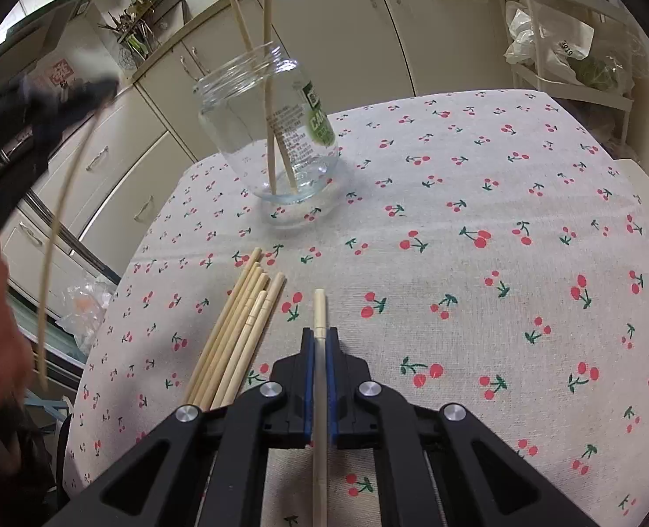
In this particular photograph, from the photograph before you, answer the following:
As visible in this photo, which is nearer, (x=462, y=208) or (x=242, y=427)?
(x=242, y=427)

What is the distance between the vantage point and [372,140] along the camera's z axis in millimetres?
224

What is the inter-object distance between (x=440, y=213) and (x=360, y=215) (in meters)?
0.052

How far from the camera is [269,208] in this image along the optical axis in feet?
0.721

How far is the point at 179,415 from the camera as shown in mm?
59

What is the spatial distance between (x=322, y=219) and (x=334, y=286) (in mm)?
57

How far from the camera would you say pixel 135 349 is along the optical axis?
7.10 inches

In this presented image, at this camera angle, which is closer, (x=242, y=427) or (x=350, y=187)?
(x=242, y=427)

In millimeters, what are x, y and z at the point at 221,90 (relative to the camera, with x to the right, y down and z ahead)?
(-64, -109, 135)

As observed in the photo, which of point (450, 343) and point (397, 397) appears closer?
point (397, 397)

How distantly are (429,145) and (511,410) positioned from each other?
193 mm

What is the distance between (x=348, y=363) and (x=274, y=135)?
0.140m

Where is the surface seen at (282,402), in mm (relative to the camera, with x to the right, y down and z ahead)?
(-13, 42, 74)

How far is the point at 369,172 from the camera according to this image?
0.652 feet

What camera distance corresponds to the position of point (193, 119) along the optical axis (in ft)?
3.385

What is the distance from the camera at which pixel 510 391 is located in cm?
8.1

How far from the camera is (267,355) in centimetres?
13.7

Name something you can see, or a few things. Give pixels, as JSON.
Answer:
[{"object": "glass jar", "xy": [275, 139]}, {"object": "pale chopstick", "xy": [320, 399]}]
